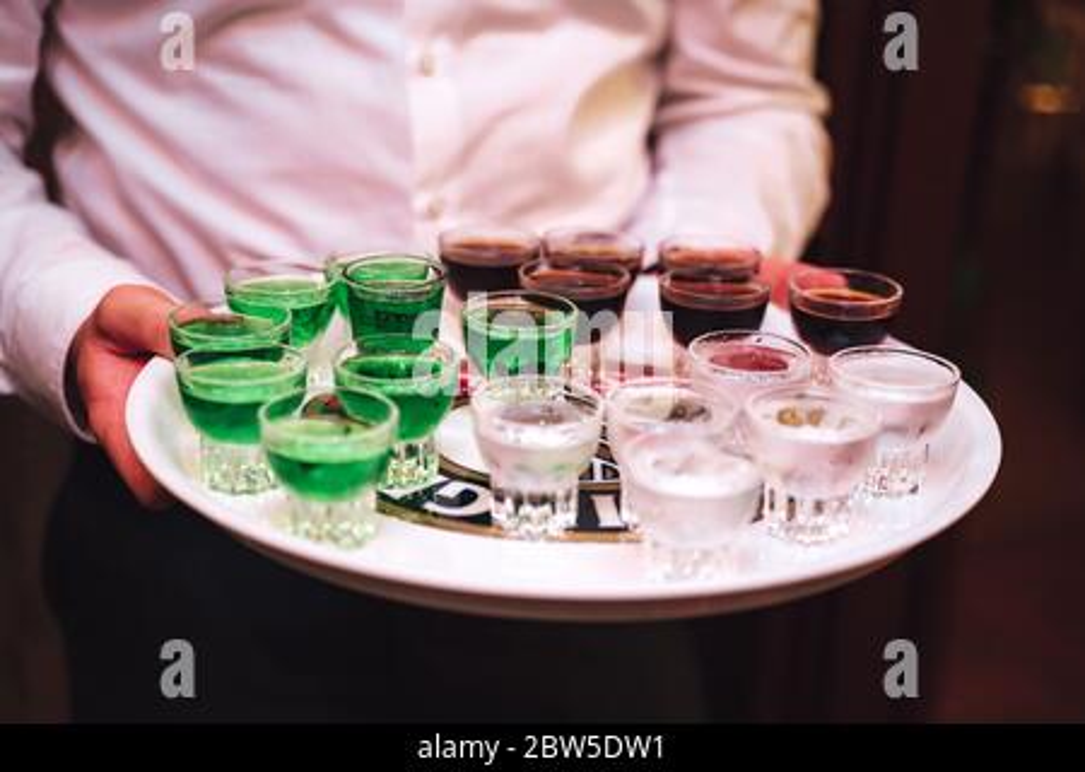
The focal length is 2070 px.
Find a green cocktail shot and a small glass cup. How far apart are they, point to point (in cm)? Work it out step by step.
Green cocktail shot: pixel (408, 392), depth ≈ 84.3 cm
Small glass cup: pixel (536, 449), depth ≈ 80.6 cm
Difference across the image ≈ 5.7 cm
Depth difference = 84.3 − 80.6 = 3.7 cm
Distance = √(difference across the image² + depth difference²) = √(5.7² + 3.7²) = 6.8 cm
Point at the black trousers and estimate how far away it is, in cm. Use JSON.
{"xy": [321, 635], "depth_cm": 97.4}
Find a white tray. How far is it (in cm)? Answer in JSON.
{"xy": [577, 560], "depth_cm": 79.8}
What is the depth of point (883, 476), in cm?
85.6
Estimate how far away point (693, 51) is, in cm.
113.4
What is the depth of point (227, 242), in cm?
99.0
